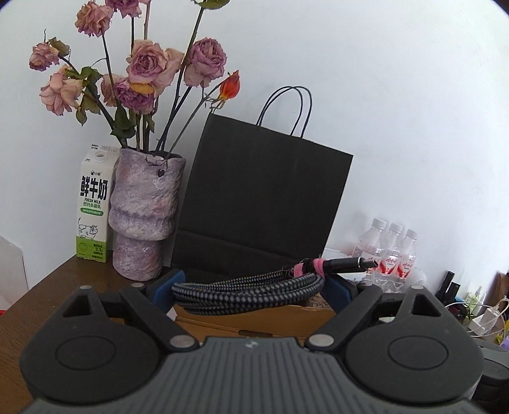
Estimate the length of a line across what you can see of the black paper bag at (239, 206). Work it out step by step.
Actual size ≈ 24.5 cm
Edges: (186, 192), (329, 231)
Apparent size = √((329 - 186)² + (231 - 192)²) = 148 px
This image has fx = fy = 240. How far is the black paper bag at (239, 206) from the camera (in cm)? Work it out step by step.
Distance = focal length · actual size / apparent size = 240 · 24.5 / 148 = 39.7 cm
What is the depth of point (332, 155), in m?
0.363
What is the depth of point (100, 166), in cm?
36.5
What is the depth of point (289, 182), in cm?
37.8
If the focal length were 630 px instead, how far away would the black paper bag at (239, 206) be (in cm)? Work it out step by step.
Distance = focal length · actual size / apparent size = 630 · 24.5 / 148 = 104.3 cm
